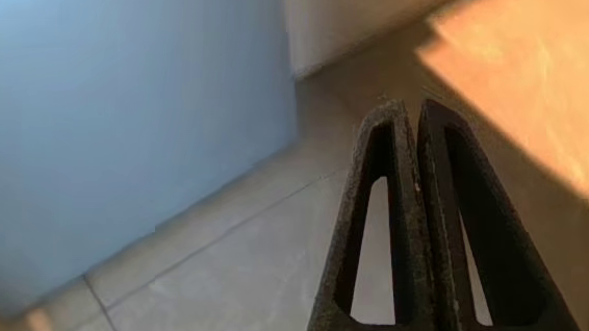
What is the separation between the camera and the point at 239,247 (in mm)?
1234

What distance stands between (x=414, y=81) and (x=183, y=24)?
1.974ft

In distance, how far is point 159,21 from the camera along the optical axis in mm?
925

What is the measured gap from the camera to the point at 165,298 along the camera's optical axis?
119.1cm

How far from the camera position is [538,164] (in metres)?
1.275

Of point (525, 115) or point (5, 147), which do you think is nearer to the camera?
point (5, 147)

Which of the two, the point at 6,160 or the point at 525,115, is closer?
the point at 6,160

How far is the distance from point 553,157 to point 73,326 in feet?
3.006

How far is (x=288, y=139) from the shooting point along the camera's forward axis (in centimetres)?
131.6

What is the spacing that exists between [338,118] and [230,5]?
1.455ft

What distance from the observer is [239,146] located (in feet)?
4.028

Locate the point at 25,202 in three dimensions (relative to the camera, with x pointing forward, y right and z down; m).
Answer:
(1.016, -0.381, 0.050)

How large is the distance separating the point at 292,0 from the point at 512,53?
53.7 cm

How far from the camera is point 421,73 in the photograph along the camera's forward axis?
1.409 metres

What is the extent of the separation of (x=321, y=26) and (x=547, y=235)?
56.1cm

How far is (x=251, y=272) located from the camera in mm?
1205

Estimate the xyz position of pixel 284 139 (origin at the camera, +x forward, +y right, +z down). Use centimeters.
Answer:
(130.4, -1.5, -5.3)

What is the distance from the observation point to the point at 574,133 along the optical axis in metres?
1.307

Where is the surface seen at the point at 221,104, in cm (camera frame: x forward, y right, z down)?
(111.6, -11.6, -10.2)

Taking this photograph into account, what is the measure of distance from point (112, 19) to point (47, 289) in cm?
53.2
